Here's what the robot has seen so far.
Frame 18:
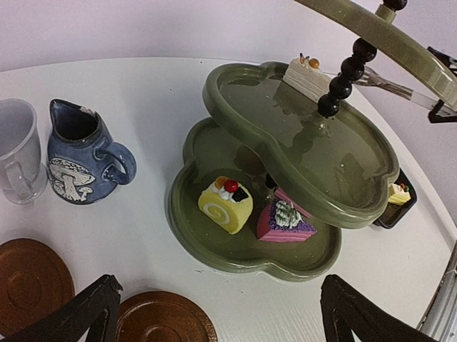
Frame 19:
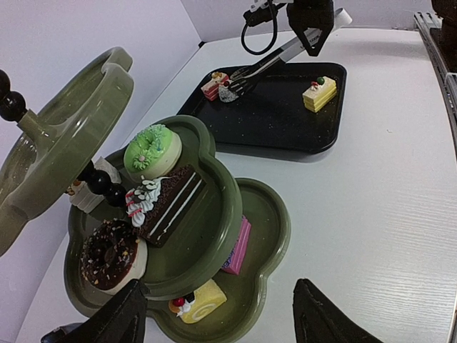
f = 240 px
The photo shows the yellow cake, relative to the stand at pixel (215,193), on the right.
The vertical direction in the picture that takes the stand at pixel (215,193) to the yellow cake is up.
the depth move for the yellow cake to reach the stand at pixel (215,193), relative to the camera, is closer
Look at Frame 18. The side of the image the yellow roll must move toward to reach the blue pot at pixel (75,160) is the left.
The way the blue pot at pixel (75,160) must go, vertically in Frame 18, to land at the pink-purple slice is down.
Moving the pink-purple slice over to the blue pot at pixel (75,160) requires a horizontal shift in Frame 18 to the left.
